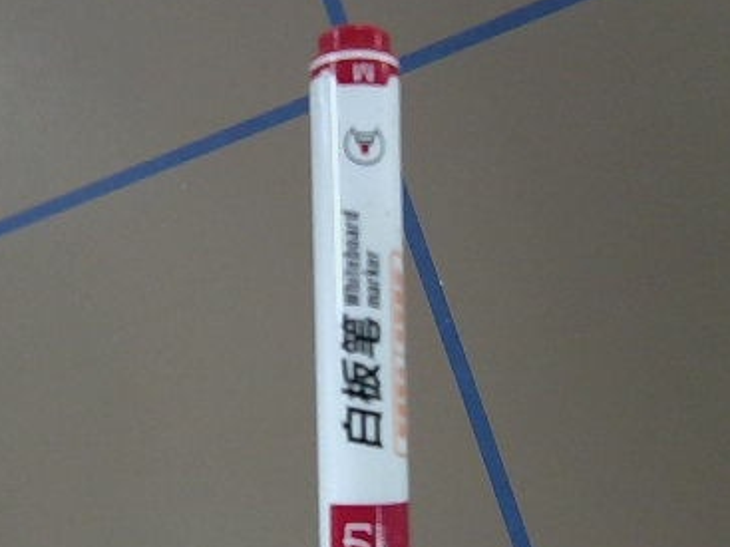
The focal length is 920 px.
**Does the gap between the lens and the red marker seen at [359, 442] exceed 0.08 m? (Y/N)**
Y

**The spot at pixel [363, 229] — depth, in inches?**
6.0

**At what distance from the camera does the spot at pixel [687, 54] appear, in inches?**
20.4

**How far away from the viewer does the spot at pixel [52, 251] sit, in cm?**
58.7

